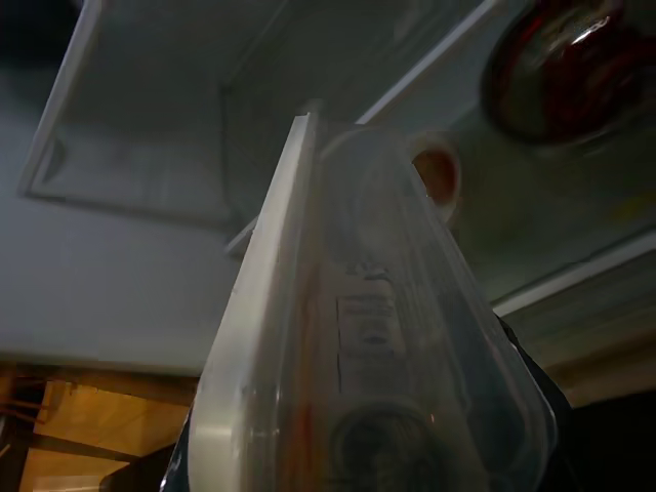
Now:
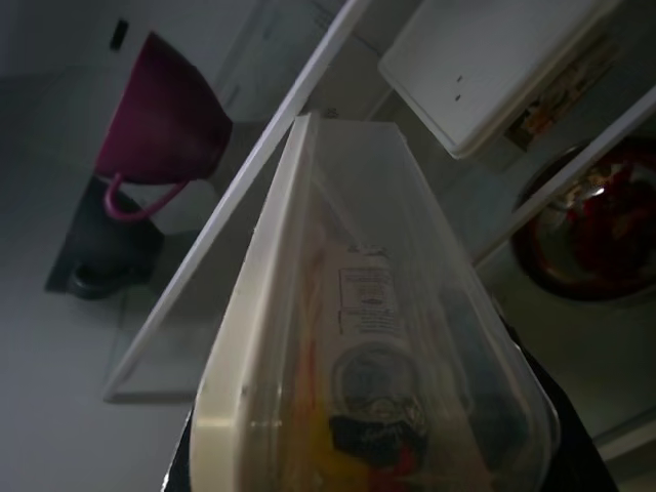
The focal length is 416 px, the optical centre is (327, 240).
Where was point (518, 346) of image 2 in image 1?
on the gripper
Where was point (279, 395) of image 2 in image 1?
on the gripper
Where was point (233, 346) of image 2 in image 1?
on the gripper
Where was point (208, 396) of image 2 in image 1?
on the gripper
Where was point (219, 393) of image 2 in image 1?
on the gripper
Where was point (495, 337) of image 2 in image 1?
on the gripper
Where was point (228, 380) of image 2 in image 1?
on the gripper
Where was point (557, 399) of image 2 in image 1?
on the gripper
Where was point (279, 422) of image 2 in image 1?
on the gripper
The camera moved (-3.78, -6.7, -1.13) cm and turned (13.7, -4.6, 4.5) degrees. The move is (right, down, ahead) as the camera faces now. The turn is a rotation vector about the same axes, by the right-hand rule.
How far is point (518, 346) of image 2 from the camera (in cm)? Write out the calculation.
Same point in image 1: it moves with the camera, so can't triangulate
Estimated depth: about 7.1 cm
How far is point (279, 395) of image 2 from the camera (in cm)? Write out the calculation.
Same point in image 1: it moves with the camera, so can't triangulate
Estimated depth: about 6.2 cm
